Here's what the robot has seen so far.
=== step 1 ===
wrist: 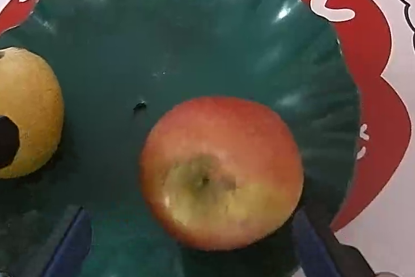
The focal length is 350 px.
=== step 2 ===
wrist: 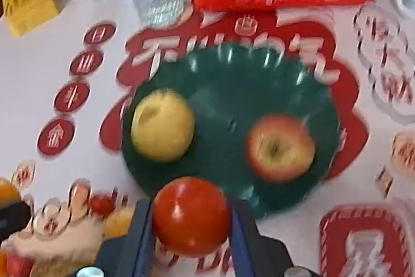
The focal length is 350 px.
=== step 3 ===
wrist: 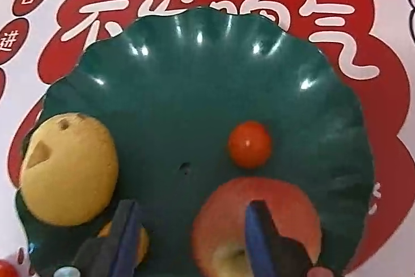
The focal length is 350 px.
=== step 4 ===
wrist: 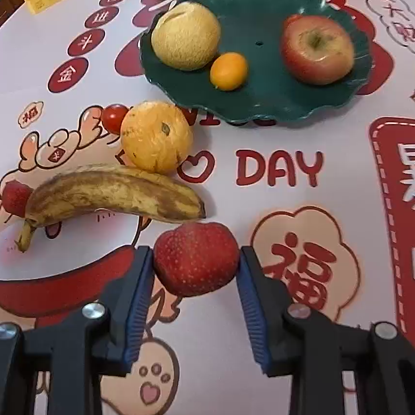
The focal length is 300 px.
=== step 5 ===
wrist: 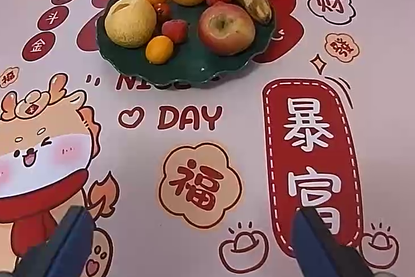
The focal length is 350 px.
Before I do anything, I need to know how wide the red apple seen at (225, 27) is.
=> Something like 6.8 centimetres.
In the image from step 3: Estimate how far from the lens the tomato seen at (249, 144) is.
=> Maybe 20.5 centimetres.
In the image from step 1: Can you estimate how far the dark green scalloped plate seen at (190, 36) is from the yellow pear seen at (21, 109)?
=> About 11.4 centimetres.
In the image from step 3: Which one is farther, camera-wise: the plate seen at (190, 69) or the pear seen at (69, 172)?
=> The plate is farther.
